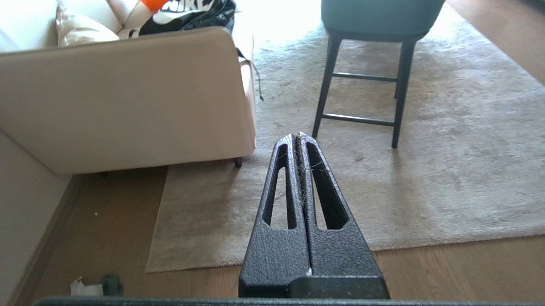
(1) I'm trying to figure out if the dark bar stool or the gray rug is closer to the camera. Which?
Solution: The dark bar stool is closest.
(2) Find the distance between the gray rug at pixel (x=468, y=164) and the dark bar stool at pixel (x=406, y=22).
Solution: About 0.694m.
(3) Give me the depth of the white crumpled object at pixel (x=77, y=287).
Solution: About 0.968m from the camera.
